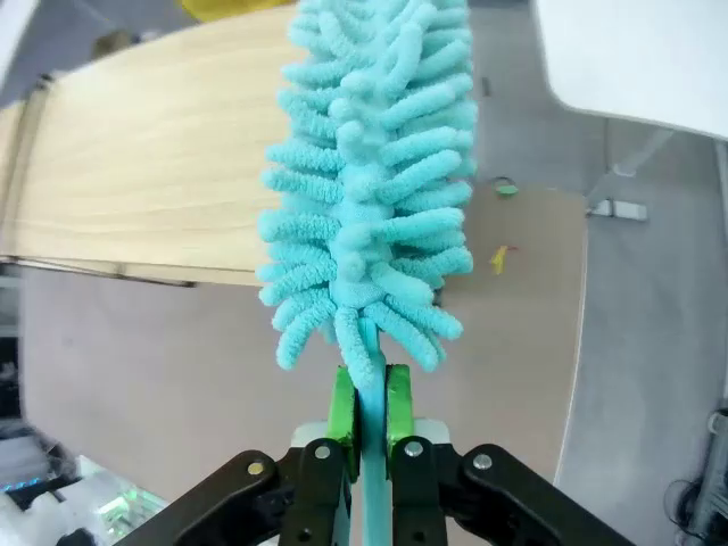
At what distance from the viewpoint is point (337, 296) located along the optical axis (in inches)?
4.73

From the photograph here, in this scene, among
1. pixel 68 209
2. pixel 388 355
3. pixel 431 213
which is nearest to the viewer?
pixel 431 213

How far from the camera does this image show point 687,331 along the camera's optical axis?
117.5cm

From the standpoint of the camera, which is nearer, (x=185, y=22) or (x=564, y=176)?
(x=564, y=176)

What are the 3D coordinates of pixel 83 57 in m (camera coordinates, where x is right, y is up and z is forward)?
(-1.827, 1.462, 1.935)

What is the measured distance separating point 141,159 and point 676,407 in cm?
169.5

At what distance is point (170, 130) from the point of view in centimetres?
26.6

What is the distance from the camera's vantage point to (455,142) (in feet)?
0.374

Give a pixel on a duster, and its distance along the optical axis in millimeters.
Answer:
(364,205), 115 millimeters

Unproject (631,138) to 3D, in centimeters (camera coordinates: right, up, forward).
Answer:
(103.7, 55.5, 128.1)

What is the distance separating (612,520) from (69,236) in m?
1.774

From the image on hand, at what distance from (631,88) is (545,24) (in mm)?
177

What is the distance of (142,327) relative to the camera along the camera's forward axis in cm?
67.2

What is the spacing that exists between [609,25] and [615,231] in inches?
37.20

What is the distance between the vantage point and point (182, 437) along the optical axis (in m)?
0.639

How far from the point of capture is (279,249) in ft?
0.410

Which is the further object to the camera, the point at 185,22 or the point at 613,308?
the point at 185,22

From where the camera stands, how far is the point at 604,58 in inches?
20.27
